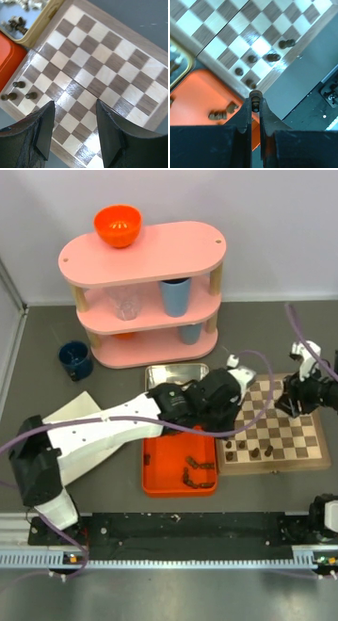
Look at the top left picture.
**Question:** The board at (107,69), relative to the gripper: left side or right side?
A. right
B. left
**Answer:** A

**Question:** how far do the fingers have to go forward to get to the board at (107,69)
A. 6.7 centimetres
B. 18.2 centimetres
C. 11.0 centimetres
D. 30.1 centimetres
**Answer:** C

